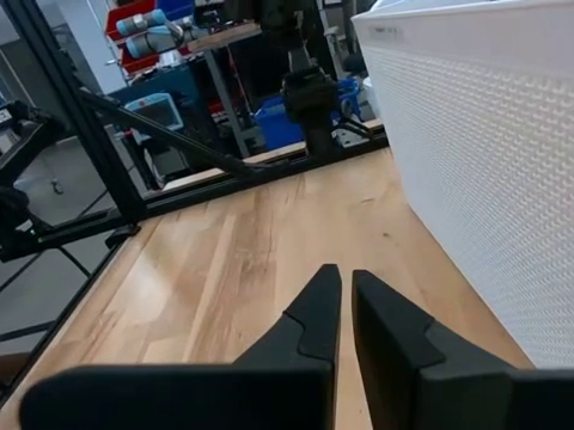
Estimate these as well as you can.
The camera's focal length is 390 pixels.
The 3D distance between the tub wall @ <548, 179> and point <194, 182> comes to 27 inches.
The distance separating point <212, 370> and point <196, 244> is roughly 21 inches.
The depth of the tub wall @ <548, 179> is 6 inches.
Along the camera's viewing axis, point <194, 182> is 30 inches out.
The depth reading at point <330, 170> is 26 inches.
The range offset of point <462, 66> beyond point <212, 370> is 6 inches.
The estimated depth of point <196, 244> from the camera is 22 inches.
